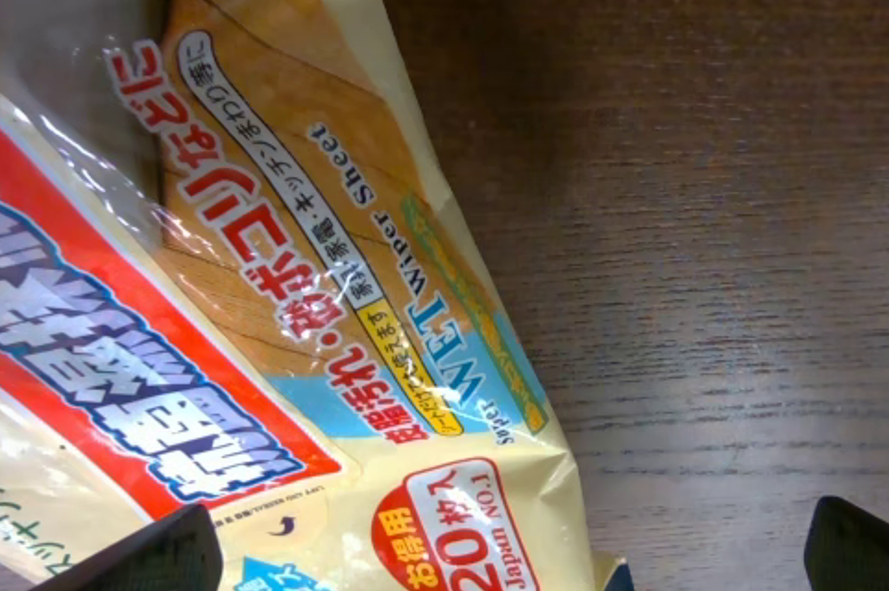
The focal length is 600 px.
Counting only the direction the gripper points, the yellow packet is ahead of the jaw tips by one centimetre.
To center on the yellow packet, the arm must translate left.
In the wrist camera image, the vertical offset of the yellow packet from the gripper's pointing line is three centimetres up.
